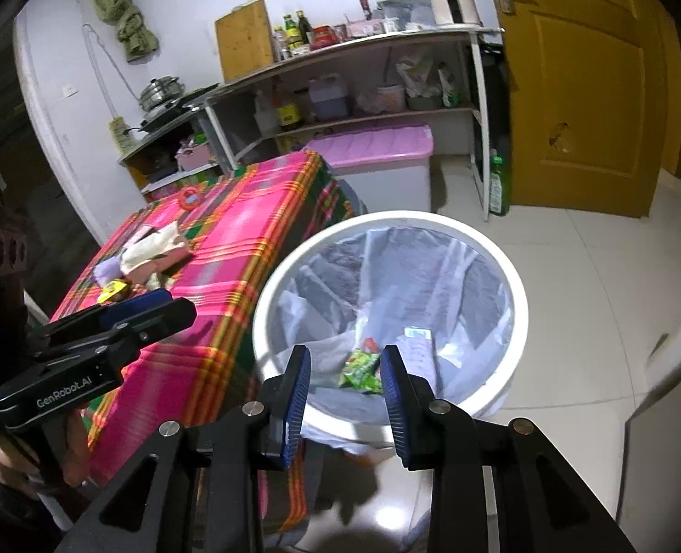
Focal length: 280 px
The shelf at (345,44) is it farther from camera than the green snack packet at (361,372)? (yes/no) yes
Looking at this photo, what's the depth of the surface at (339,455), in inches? The camera is 21.8 inches from the surface at (339,455).
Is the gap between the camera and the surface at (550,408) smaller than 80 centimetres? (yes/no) yes
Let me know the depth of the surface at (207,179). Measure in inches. Estimated at 48.2 inches.
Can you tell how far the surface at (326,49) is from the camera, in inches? Maybe 26.6 inches.
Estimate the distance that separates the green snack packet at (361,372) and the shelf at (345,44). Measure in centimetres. I'd say 89.1 centimetres.
